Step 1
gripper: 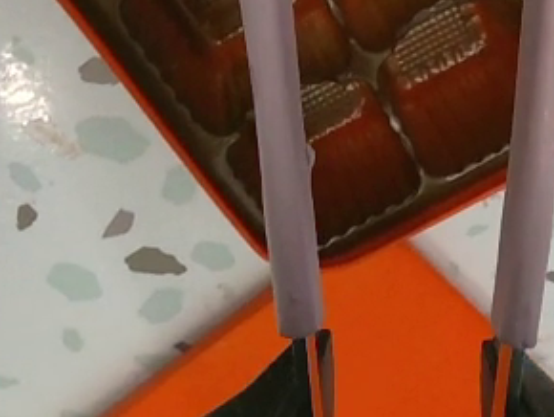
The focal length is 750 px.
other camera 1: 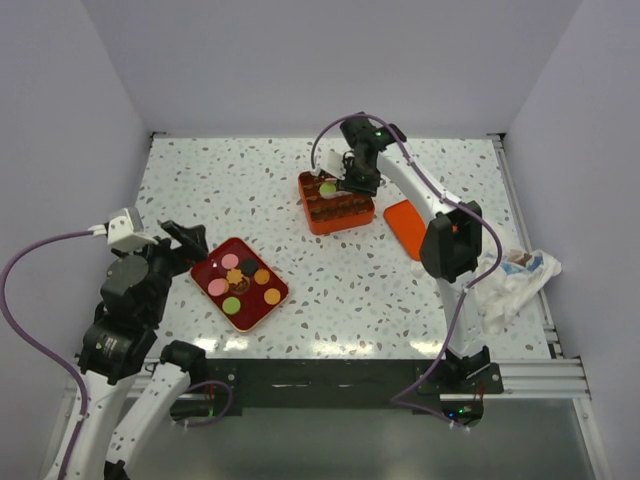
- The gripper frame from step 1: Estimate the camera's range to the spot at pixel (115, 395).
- 30.8 cm
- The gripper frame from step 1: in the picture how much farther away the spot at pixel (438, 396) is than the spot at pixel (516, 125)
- 23.1 cm
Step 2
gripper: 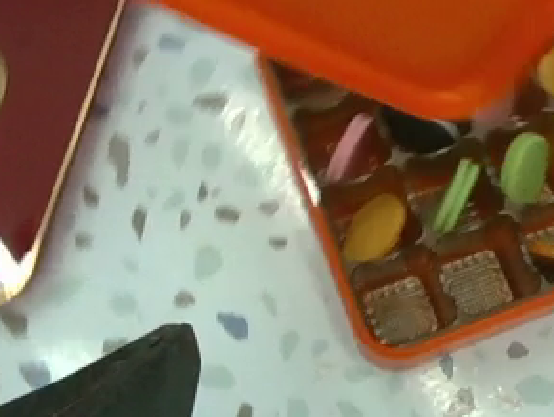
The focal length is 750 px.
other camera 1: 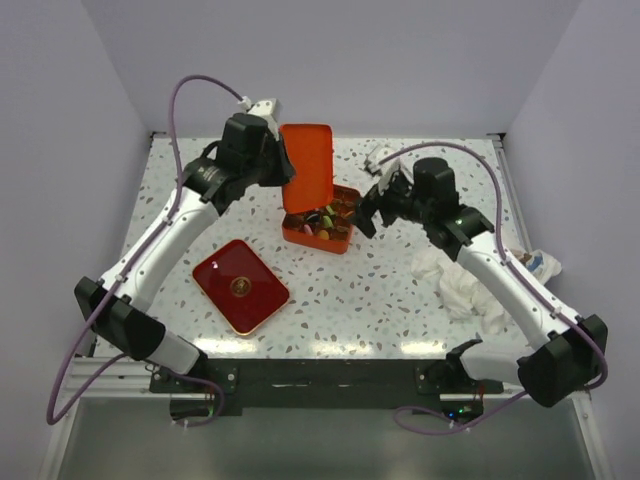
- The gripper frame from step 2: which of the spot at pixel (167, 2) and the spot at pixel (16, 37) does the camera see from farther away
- the spot at pixel (16, 37)
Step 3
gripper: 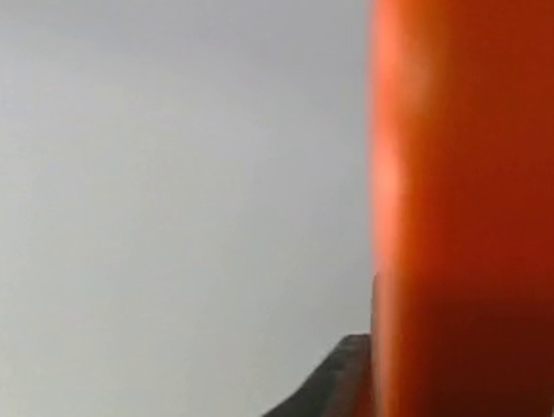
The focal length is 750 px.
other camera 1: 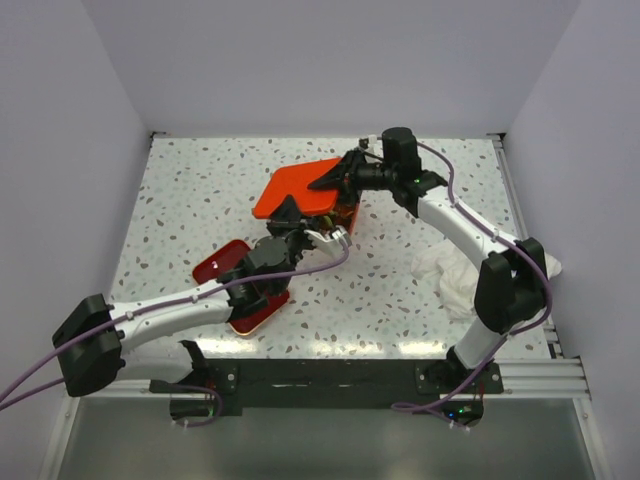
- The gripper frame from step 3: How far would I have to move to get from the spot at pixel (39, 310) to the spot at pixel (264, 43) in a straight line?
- 36.4 cm
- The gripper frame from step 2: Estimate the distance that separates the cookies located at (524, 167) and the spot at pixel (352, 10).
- 17.2 cm
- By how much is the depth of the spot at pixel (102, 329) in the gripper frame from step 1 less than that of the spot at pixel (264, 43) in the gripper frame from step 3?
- 40.1 cm
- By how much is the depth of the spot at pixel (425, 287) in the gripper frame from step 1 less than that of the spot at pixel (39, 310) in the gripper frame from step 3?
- 52.4 cm
